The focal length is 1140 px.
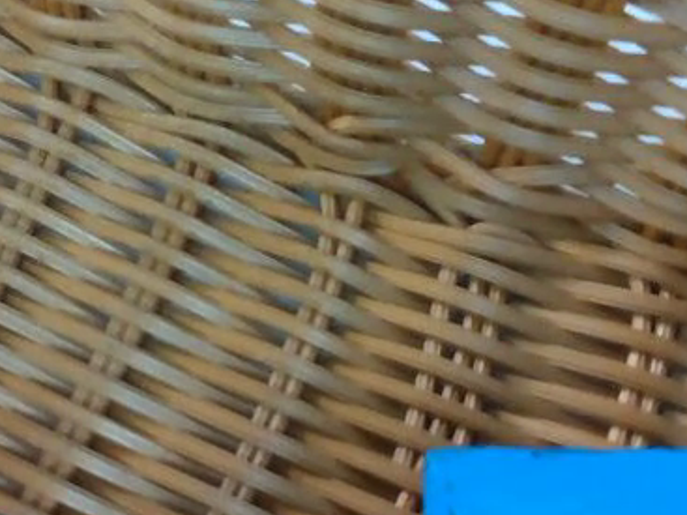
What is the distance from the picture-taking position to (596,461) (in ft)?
0.350

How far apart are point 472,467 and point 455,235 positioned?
62mm

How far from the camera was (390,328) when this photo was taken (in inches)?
6.46

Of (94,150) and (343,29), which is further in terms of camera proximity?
(94,150)

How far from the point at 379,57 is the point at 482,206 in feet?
0.088

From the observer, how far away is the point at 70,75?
0.174 m

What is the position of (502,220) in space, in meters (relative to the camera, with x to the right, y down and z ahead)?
(0.022, -0.005, 0.165)

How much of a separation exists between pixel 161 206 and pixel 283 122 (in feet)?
0.072

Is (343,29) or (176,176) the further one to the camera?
(176,176)

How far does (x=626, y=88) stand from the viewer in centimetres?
14.8

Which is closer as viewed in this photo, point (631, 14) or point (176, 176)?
point (631, 14)

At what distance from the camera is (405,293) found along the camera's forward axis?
16.6 cm

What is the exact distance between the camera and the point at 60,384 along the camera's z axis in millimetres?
164

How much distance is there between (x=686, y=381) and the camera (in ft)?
0.528

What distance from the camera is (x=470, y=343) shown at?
16.2 cm

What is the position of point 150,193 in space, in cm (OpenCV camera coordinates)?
(-2.9, -1.0, 17.1)

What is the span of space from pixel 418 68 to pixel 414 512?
2.38 inches

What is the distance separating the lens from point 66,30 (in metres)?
0.170

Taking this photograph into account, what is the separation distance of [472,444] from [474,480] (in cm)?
5.7

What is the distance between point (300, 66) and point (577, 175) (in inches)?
1.60

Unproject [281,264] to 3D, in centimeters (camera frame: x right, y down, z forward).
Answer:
(-0.9, 0.1, 16.7)
